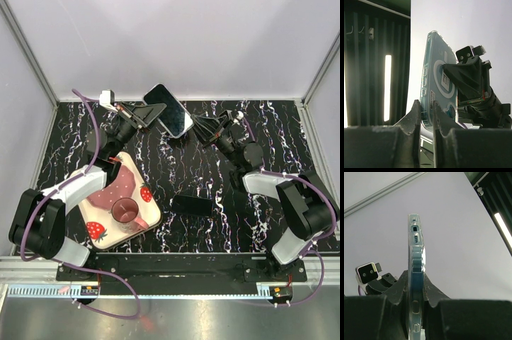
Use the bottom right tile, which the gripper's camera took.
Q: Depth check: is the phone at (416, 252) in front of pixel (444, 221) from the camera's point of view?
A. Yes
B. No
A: A
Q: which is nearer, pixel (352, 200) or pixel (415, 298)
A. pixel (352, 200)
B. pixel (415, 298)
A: B
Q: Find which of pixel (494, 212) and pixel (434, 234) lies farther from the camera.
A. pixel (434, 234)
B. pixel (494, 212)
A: B
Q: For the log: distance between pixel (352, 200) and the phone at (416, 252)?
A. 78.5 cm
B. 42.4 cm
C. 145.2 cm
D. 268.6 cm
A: A
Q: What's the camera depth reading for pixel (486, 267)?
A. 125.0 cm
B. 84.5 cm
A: B
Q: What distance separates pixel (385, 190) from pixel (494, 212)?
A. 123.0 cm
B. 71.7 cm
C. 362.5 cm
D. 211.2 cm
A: D
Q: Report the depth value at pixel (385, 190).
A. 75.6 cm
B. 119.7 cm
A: A
